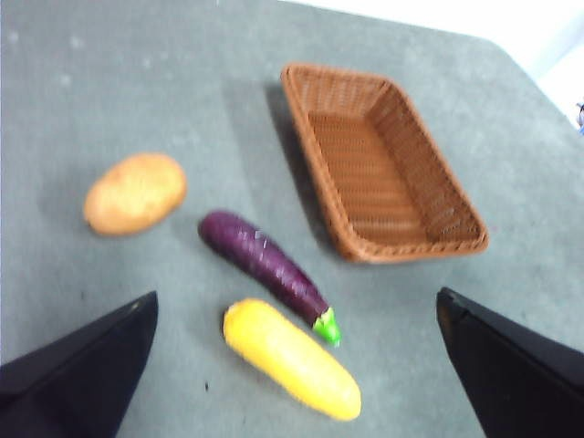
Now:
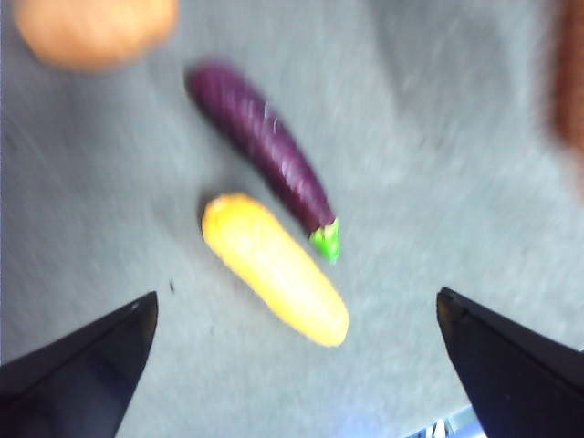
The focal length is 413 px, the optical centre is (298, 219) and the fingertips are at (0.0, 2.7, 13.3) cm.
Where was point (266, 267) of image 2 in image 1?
[276, 350]
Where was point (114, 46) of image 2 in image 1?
[145, 212]
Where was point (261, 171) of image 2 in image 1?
[264, 283]
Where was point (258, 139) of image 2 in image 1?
[254, 255]
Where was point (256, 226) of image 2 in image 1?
[263, 318]
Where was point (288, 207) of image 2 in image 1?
[291, 307]
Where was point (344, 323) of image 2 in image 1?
[356, 394]
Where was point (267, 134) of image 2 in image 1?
[261, 251]
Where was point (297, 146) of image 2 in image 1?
[286, 255]
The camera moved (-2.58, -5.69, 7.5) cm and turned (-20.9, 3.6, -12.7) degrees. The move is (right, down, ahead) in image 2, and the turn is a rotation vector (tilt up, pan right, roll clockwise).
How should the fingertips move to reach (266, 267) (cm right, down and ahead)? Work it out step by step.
In image 1: (276, 350)
Lens distortion: small
Without the rotation = (276, 350) rotated by (20.9, -3.6, 12.7) degrees = (240, 186)
Parallax in y = 186 - 267 = -81 px
Pixels from centre = 186 - 219 = -33 px
Depth = (focal length * move down - pixels from centre * move ahead) / parallax = (413 * (-5.69) - (-33) * 7.5) / (-81) = (-2349.97 - (-247.5)) / (-81) = -2102.47 / (-81) = 26.0 cm
Right of the camera = (x - centre x) * depth / focal length = (266 - 298) * 26.0 / 413 = -2.0 cm
Down from the camera = (y - centre y) * depth / focal length = (267 - 219) * 26.0 / 413 = 3.0 cm
From the fingertips = (right, down, depth) - fingertips = (-2.0, 3.0, 26.0) - (0.0, 2.7, 13.3) = (-2.0, 0.3, 12.7) cm
If I closed now, would that point be between the fingertips? no
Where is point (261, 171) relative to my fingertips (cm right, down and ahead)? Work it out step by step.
In image 1: (264, 283)
Lens distortion: small
Without the rotation = (264, 283) rotated by (20.9, -3.6, 12.7) degrees = (240, 119)
Parallax in y = 119 - 171 = -52 px
Pixels from centre = 119 - 219 = -100 px
Depth = (focal length * move down - pixels from centre * move ahead) / parallax = (413 * (-5.69) - (-100) * 7.5) / (-52) = (-2349.97 - (-750)) / (-52) = -1599.97 / (-52) = 30.8 cm
Right of the camera = (x - centre x) * depth / focal length = (261 - 298) * 30.8 / 413 = -2.8 cm
Down from the camera = (y - centre y) * depth / focal length = (171 - 219) * 30.8 / 413 = -3.6 cm
From the fingertips = (right, down, depth) - fingertips = (-2.8, -3.6, 30.8) - (0.0, 2.7, 13.3) = (-2.8, -6.3, 17.5) cm
If I closed now, would that point be between the fingertips? no
